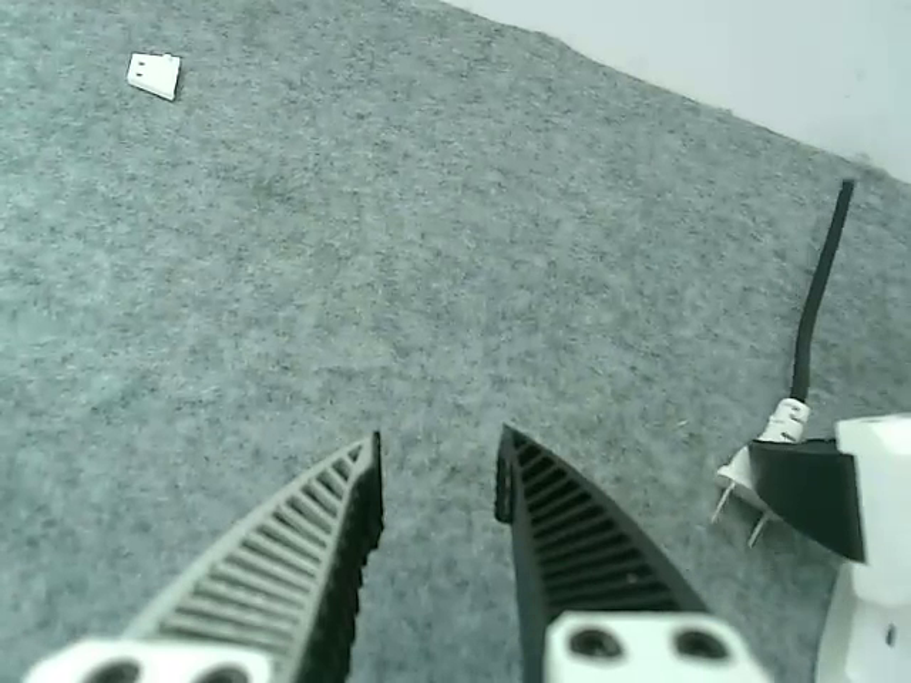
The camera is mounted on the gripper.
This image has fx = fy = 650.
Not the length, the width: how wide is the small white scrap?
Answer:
1.7 cm.
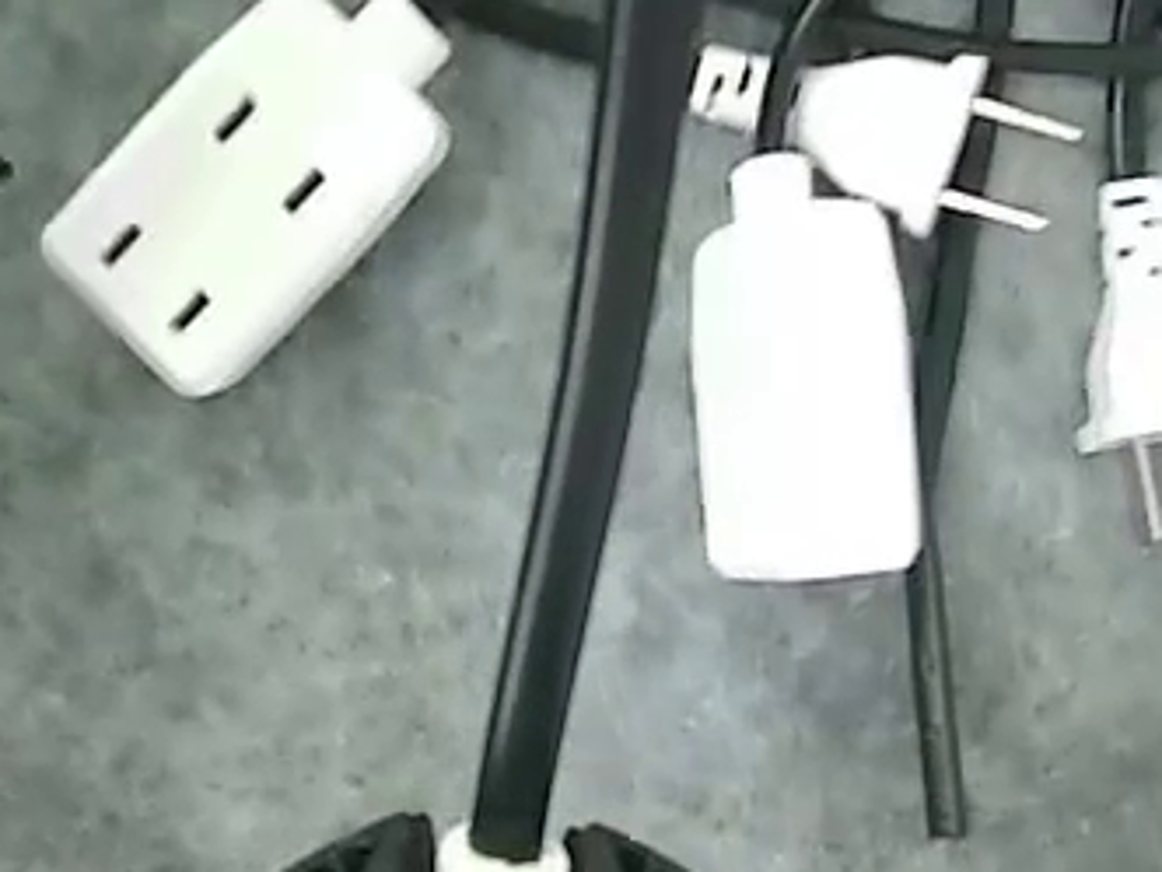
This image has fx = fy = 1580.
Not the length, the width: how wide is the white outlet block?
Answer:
3.3 cm.
